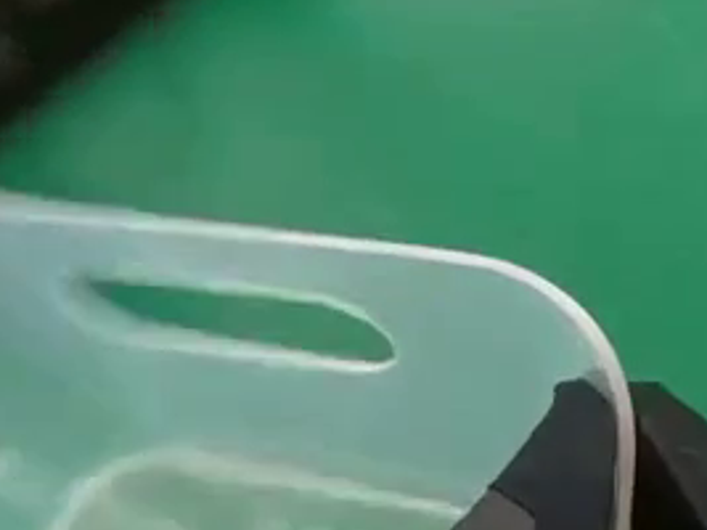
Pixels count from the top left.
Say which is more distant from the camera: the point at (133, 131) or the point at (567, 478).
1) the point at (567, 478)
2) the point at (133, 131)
2
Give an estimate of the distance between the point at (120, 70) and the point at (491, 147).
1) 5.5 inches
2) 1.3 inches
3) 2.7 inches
1
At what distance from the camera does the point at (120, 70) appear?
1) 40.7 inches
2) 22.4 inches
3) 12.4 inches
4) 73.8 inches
3
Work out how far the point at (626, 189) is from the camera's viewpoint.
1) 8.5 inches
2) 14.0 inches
1
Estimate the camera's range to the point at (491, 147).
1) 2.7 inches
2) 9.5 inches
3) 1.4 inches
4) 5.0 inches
2
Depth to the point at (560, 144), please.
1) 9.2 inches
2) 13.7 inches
1
